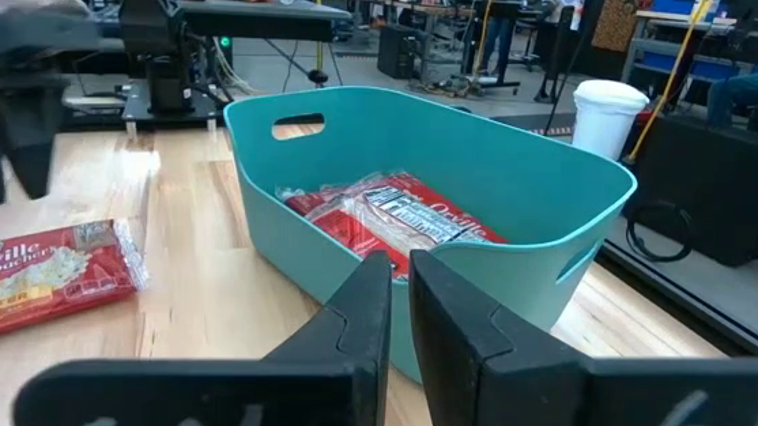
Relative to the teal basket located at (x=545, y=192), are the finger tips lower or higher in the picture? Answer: Lower.
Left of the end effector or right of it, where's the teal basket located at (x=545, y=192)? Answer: right
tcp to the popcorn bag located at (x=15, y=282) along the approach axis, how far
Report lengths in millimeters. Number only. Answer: 167
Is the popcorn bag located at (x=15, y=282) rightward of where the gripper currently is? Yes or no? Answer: No.
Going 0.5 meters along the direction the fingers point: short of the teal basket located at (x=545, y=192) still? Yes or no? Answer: No.
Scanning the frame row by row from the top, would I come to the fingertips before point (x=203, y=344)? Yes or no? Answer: Yes.
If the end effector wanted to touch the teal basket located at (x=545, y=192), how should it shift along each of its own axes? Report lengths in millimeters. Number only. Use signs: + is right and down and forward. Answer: (129, 65, 222)
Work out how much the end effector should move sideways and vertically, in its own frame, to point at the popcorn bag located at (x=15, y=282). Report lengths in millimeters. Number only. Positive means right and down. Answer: (-253, 112)
